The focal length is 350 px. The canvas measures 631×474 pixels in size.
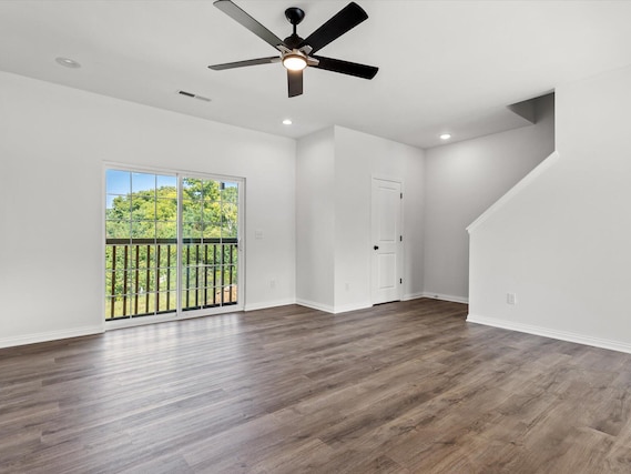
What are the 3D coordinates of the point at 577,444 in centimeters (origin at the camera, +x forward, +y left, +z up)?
(190, -144, -114)

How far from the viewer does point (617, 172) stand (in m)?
3.44

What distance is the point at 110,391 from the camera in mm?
2654

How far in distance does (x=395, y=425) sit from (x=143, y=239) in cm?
389

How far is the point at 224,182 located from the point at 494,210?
12.4 feet

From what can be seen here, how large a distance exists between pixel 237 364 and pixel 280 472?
154 centimetres

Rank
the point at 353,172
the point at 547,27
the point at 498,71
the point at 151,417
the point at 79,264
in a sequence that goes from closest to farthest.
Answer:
the point at 151,417 → the point at 547,27 → the point at 498,71 → the point at 79,264 → the point at 353,172

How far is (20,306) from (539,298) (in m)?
5.69

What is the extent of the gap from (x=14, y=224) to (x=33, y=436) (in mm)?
2608

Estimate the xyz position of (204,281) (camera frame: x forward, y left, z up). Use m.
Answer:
(5.15, 1.59, -0.64)

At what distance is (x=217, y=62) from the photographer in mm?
3434

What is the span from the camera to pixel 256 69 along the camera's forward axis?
353 centimetres

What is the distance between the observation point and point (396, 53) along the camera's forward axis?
125 inches

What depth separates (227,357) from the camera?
3342mm

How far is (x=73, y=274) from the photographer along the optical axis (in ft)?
13.4

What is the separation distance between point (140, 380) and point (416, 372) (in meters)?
2.24

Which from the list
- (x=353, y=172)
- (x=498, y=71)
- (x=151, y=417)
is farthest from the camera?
(x=353, y=172)

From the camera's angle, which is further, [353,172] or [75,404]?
[353,172]

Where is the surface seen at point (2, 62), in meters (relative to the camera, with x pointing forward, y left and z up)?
(3.51, 3.01, 1.68)

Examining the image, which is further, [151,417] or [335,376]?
[335,376]

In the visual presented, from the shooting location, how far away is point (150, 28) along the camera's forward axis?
2.87 m

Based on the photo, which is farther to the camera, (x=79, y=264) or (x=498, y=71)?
(x=79, y=264)

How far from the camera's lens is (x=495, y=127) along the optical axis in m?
5.29
